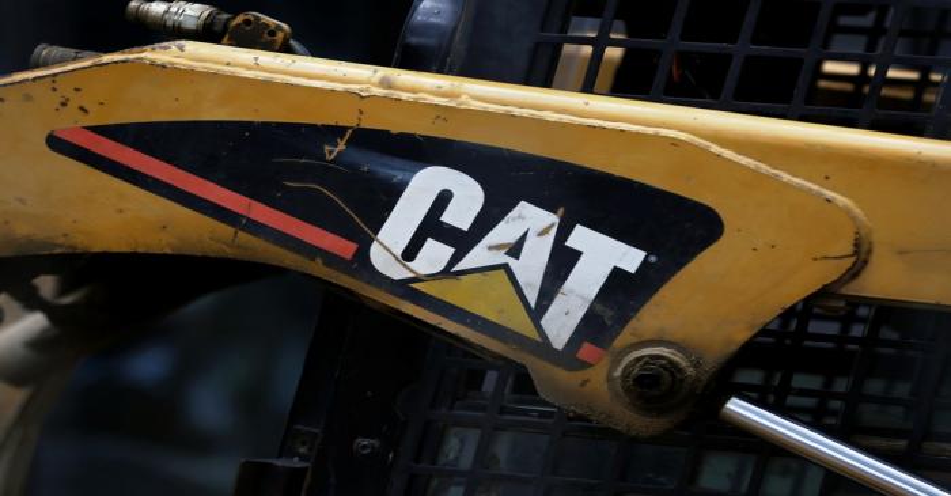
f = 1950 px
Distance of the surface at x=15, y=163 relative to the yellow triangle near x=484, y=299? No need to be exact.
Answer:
Around 0.5 m
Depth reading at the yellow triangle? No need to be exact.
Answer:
Around 1.9 m
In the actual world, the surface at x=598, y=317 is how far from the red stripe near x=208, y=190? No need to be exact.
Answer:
Around 0.4 m
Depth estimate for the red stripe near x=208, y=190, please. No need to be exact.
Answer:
Around 2.0 m
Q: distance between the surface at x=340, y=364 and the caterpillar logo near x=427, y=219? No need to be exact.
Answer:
Around 0.3 m
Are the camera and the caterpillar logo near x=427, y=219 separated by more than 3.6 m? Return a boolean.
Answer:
False
